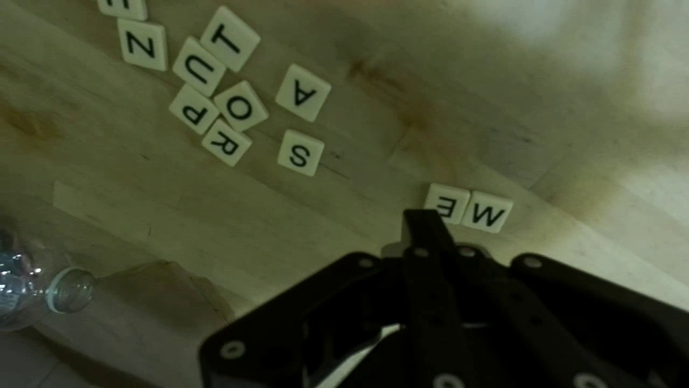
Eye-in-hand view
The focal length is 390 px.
Question: what depth is the point at (114,193) at
Answer in a sentence.
Answer: The point at (114,193) sits about 22.5cm away.

Question: Estimate the real-world distance between the tile located at (302,92) and the point at (435,61). Tell me briefly.
Answer: About 5.5cm apart.

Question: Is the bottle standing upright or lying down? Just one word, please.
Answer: Lying

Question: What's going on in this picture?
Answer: A black gripper hovers over a wooden surface scattered with letter tiles, with a clear bottle lying at the left edge.

Question: the point at (279,248) vs the tile located at (302,92), which is further away
Answer in a sentence.
Answer: I'd go with the point at (279,248).

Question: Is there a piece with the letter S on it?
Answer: Yes, one of the pieces has an S on it.

